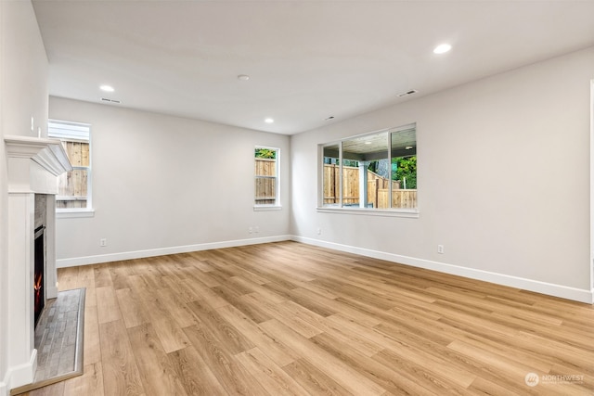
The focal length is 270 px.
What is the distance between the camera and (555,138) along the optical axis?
308cm

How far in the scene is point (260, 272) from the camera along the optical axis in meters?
4.12

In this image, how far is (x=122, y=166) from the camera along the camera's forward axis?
15.8 ft

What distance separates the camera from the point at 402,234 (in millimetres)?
4566

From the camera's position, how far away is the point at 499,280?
3.48 meters

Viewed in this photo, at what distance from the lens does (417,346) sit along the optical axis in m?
2.07

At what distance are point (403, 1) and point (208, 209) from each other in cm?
490

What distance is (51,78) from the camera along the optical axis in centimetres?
358

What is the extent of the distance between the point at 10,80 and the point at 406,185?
4.72 m

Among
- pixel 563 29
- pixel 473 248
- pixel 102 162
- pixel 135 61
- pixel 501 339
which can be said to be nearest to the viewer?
pixel 501 339

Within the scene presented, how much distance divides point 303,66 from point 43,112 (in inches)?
114

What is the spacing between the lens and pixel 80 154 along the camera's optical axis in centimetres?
454

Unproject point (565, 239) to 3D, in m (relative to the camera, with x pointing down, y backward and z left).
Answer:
(0.47, -3.02, -3.01)

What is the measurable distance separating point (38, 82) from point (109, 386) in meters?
2.77

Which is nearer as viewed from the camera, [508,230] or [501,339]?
[501,339]

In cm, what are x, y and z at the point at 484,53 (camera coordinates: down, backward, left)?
(-159, -296, -205)

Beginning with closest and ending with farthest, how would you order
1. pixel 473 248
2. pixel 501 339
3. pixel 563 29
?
pixel 501 339, pixel 563 29, pixel 473 248

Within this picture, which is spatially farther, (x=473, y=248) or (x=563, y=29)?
(x=473, y=248)

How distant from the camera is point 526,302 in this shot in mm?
2891

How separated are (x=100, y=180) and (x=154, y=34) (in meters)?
3.10

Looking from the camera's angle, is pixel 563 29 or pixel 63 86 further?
pixel 63 86

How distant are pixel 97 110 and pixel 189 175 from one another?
1.83 metres

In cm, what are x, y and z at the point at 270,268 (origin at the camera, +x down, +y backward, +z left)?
(113, -432, 42)
